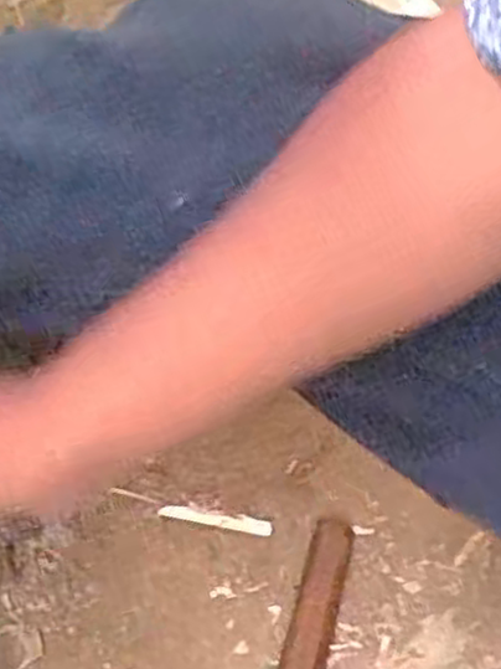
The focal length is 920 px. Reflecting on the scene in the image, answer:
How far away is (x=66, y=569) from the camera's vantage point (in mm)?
603

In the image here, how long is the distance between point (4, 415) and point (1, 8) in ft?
2.214

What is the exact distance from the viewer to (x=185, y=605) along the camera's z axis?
1.935ft

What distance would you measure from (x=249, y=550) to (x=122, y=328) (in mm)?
303

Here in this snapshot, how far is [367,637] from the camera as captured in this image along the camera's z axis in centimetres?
56.9

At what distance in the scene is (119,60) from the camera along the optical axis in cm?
43.1

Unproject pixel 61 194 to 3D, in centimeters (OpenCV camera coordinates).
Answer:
(-9.0, -6.7, 45.3)

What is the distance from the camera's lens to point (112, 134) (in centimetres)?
43.8

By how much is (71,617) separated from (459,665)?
24.1 centimetres

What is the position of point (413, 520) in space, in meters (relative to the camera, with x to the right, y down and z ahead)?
(0.111, 0.127, 0.625)

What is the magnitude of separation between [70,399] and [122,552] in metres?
0.286

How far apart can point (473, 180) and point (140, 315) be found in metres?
0.132

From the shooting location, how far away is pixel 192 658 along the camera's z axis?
568 millimetres

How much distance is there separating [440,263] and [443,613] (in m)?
0.317

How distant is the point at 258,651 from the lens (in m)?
0.568

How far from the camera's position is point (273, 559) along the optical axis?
608 mm

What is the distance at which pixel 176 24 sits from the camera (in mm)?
431

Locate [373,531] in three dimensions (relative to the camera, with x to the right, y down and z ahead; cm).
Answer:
(8.3, 13.2, 61.7)
